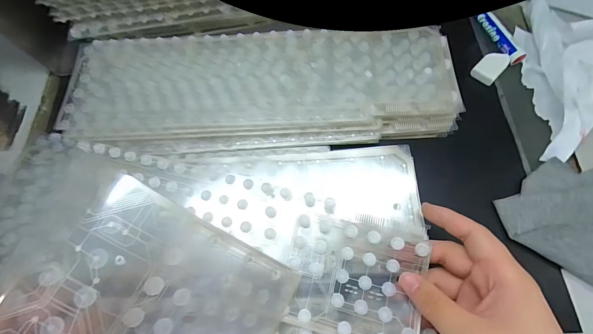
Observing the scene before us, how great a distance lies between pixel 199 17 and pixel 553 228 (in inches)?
17.02

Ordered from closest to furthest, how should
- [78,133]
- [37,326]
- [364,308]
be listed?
1. [37,326]
2. [364,308]
3. [78,133]

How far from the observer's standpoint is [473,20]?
1.142 ft

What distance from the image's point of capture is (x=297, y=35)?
1.058 ft

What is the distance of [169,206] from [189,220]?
0.016 m

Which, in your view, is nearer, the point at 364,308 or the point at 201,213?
the point at 364,308

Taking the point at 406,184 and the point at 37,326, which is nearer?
the point at 37,326

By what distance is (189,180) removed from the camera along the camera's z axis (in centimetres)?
29.1

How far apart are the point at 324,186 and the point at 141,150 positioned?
0.197 metres

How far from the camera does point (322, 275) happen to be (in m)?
0.245

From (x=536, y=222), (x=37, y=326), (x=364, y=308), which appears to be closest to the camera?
(x=37, y=326)

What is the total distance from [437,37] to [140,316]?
357 mm

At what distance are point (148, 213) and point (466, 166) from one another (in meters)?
0.299

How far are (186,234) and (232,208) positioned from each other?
92 millimetres

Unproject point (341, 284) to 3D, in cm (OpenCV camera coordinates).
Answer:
(3.8, 9.8, 23.9)

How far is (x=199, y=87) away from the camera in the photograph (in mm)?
312

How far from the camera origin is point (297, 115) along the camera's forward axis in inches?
11.25

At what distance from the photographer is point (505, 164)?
0.956ft

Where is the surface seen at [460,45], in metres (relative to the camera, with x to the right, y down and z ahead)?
(0.196, -0.146, 0.343)

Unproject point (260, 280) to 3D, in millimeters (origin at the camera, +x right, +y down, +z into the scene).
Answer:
(-27, 87, 220)

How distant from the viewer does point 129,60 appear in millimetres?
332

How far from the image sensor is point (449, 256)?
0.735 ft
